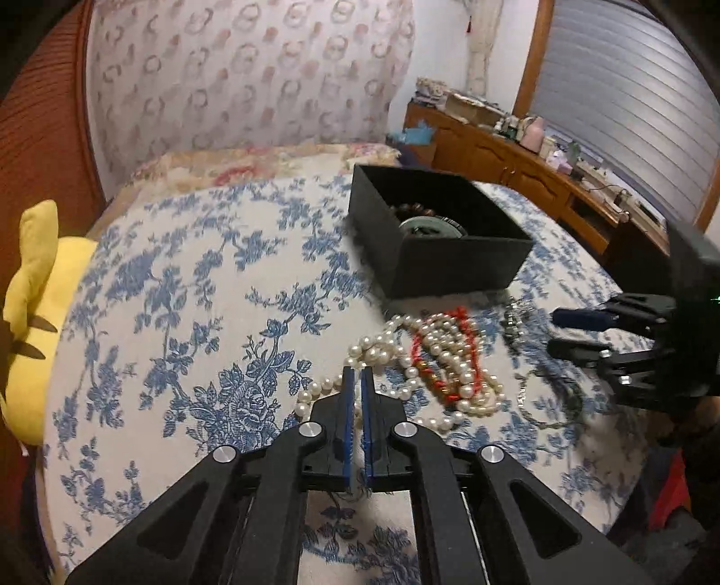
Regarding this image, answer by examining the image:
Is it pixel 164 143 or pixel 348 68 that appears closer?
pixel 164 143

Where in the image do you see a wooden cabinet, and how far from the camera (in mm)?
[517,158], 1189 mm

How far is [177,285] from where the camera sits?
7.20 inches

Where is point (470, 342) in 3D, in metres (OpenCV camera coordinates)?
(0.072, 0.024, 0.170)

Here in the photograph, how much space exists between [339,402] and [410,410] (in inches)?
2.66

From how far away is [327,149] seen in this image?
1.21 m

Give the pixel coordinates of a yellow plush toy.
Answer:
[32,292]

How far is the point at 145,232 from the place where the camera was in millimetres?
222

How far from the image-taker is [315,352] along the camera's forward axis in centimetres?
16.6

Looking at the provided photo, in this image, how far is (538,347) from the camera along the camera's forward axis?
0.19m

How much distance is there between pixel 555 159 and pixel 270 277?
162.6 cm

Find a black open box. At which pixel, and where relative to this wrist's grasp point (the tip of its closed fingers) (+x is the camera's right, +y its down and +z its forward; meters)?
(454,252), offset (0.065, -0.072, 0.049)

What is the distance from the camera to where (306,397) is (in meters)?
0.14

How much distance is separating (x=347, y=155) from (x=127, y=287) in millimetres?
1241

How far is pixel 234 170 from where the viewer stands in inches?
37.96

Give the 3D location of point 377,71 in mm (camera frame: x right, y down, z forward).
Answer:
(134, -1742, 1505)

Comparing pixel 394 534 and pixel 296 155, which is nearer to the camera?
pixel 394 534

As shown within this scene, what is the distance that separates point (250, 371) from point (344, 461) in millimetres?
97

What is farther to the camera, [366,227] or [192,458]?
[366,227]

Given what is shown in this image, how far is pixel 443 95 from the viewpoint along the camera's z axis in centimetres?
154.3

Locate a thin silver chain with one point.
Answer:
(540, 404)
